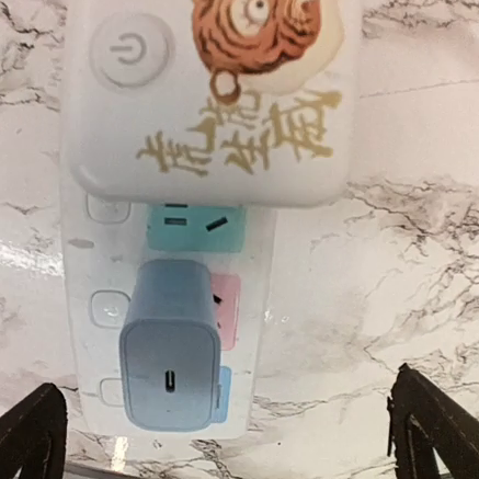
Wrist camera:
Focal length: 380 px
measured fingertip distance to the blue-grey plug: 1 inch
